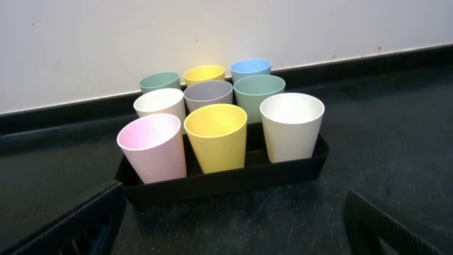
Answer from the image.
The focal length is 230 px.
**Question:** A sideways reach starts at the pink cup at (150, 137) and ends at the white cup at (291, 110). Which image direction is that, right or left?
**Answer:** right

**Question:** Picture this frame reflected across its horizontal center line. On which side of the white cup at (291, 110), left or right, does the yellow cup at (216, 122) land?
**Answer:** left

